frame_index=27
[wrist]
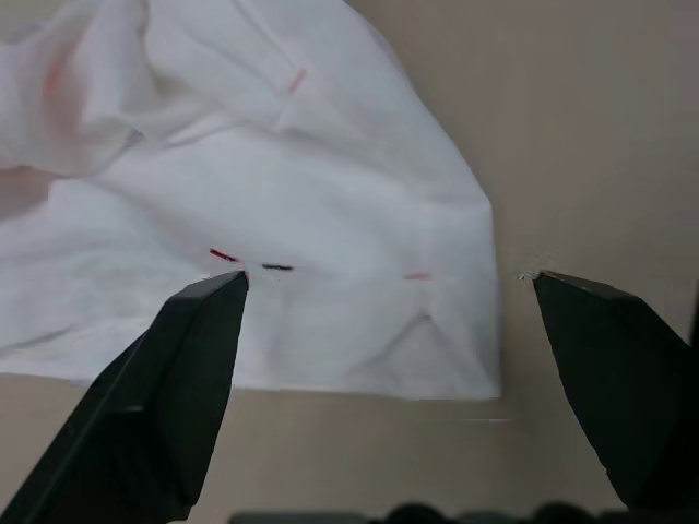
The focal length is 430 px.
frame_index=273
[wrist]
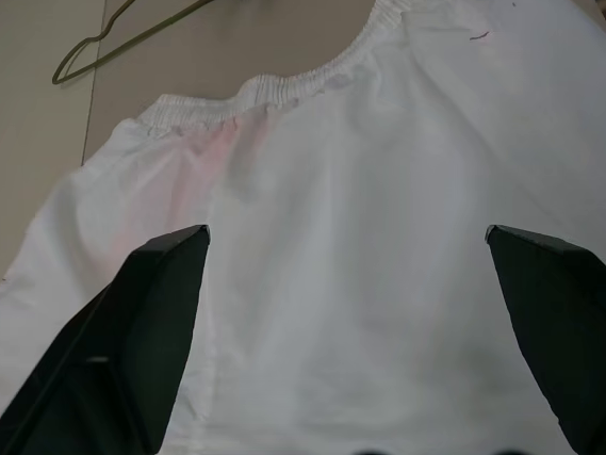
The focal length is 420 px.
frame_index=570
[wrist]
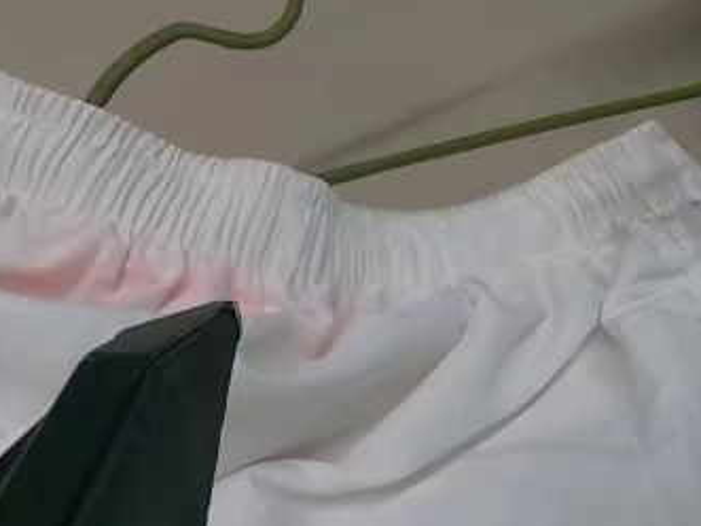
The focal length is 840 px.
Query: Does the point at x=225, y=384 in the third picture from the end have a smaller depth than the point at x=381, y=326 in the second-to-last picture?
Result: yes
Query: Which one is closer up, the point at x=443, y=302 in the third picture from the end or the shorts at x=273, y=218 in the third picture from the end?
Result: point at x=443, y=302 in the third picture from the end
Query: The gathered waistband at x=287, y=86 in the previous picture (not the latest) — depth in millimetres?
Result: 255
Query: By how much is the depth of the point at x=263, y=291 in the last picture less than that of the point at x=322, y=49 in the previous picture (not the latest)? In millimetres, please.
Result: 48
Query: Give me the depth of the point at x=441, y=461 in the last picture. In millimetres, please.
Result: 196
